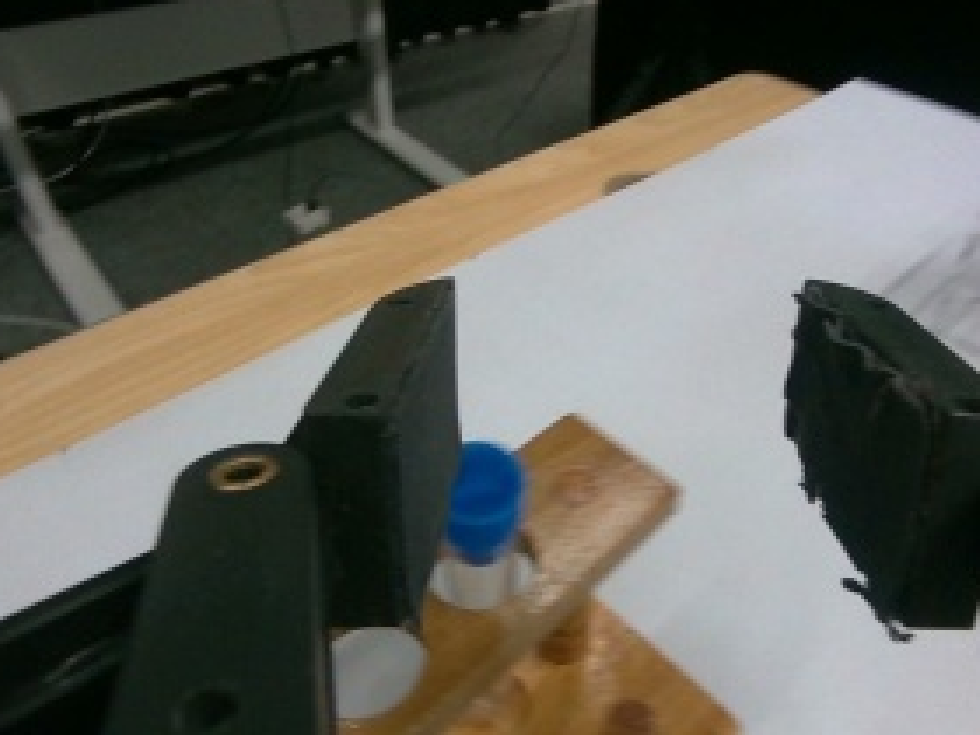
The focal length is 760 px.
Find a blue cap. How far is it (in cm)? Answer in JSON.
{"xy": [488, 505], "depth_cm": 12.7}
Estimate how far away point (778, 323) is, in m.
0.362
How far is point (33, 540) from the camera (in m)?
0.252
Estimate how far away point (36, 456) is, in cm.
30.3
